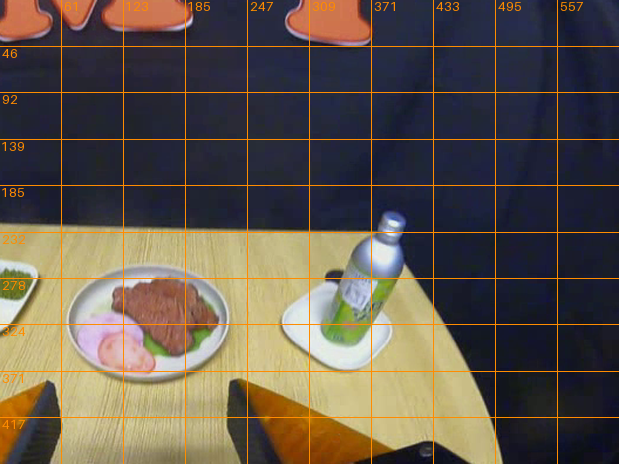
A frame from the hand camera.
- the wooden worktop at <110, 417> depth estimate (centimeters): 32.1
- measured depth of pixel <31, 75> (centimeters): 49.6
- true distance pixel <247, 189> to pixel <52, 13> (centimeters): 51.8
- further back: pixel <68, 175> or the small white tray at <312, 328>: pixel <68, 175>
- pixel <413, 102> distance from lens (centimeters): 67.0
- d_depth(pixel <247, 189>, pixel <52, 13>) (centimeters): 28.4
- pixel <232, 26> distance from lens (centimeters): 53.2
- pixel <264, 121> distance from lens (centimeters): 64.4
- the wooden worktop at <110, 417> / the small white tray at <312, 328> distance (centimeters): 29.8
